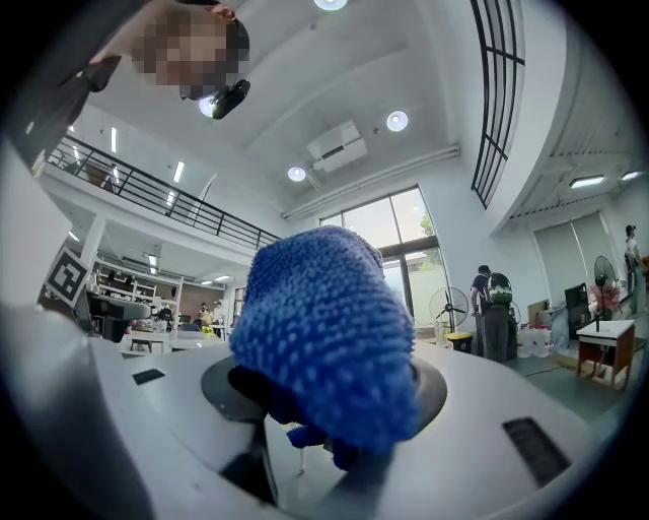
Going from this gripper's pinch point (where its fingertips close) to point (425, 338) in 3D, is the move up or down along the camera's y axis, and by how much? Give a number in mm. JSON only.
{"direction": "down", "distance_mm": 1626}

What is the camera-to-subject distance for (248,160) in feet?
15.176

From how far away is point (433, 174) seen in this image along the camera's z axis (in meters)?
3.559

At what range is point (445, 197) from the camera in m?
3.246

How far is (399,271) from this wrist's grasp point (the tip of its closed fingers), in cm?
413.7

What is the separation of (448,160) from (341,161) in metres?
3.238

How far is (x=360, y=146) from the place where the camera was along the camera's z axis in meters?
3.622

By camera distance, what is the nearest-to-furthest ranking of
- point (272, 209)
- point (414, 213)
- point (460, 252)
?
point (460, 252) < point (414, 213) < point (272, 209)

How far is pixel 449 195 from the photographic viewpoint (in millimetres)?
3184

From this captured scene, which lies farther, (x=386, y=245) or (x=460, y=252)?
(x=386, y=245)

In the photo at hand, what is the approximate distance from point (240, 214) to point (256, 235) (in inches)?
32.14

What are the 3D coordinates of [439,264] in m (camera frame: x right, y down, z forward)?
(2.799, 0.205, 3.211)

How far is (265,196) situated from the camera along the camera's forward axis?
5211 mm

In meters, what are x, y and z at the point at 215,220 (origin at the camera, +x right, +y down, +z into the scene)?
(-3.161, -1.022, 3.838)

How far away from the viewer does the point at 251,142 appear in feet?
13.243

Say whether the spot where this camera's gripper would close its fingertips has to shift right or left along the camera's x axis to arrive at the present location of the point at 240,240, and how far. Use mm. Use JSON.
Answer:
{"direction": "left", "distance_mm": 2520}

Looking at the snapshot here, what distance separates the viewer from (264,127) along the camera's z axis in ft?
12.101

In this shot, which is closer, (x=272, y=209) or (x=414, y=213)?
(x=414, y=213)

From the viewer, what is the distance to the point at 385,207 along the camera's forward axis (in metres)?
4.476

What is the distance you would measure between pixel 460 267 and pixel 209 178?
7303 millimetres

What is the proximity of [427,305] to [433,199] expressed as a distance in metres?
2.727

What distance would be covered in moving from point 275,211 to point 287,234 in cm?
99.7

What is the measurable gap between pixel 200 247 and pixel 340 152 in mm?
4337

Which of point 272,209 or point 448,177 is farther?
point 272,209

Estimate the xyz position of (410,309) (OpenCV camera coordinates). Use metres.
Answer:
(2.068, 1.283, 3.307)

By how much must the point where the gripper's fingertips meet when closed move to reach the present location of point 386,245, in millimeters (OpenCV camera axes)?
(1759, -358, 4010)

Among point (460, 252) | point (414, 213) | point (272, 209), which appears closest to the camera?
point (460, 252)
